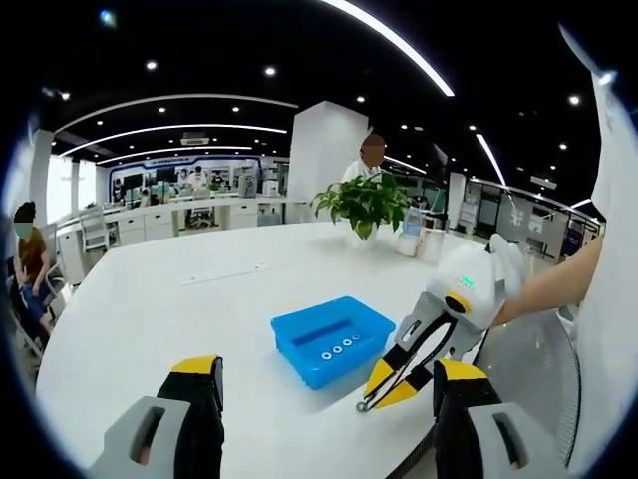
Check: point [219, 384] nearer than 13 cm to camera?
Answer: yes
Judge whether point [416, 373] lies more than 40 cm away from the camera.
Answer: no
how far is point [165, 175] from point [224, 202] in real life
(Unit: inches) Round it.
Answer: Straight line: 124 in.
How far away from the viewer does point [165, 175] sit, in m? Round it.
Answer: 3.62 m.
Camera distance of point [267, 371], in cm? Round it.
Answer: Looks like 27 cm.
